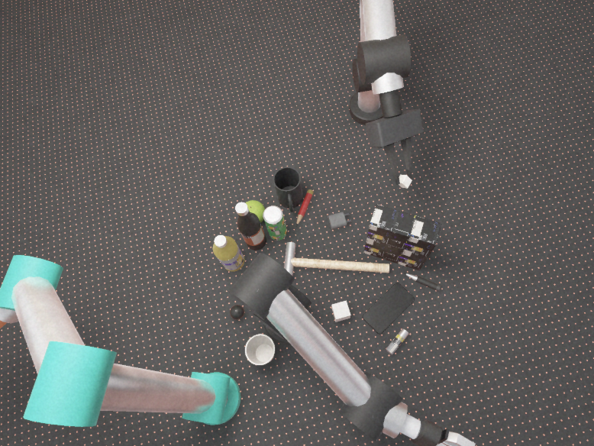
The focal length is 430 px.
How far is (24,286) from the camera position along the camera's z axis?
2.626 ft

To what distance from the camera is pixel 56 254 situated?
4.281 feet

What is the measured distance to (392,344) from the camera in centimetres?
111.3

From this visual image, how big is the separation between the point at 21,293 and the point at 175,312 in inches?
18.49

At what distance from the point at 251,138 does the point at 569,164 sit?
0.973 meters

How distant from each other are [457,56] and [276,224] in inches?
35.30

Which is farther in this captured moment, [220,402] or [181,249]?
[181,249]

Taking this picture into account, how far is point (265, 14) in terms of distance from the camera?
1629 mm

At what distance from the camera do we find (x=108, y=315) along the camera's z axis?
3.999 ft

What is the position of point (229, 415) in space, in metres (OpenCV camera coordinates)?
(-0.166, 0.472, 1.062)

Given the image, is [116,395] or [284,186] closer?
[116,395]

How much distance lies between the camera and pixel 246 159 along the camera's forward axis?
4.547 ft

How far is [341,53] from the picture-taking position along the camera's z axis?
1.528 meters

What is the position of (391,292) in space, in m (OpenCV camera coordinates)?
(0.256, 0.188, 1.178)

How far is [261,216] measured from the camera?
1.250 metres

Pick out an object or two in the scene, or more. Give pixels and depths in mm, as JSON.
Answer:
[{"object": "cup", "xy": [259, 350], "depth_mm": 1148}, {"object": "hammer", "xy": [328, 263], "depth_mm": 1205}, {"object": "can", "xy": [275, 222], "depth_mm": 1149}, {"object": "phone", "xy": [388, 308], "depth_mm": 1162}]

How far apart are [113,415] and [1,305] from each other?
47.0cm

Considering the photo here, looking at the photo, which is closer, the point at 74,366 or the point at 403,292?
the point at 74,366
